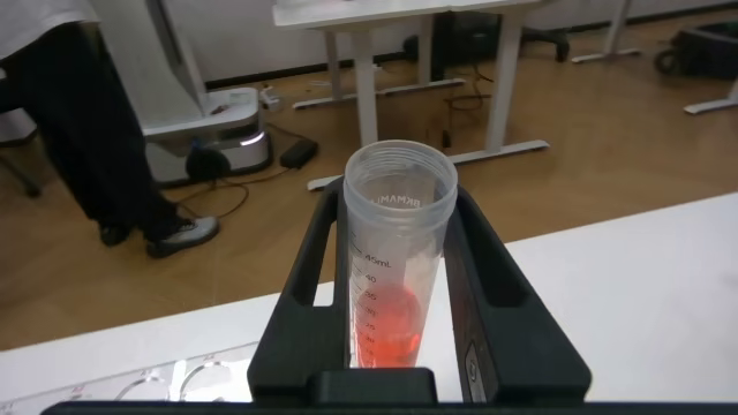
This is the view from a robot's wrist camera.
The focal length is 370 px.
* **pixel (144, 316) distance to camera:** 1.2 metres
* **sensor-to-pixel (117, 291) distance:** 1.3 metres
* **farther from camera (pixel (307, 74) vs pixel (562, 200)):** pixel (307, 74)
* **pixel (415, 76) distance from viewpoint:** 2.7 metres
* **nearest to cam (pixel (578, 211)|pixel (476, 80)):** pixel (578, 211)
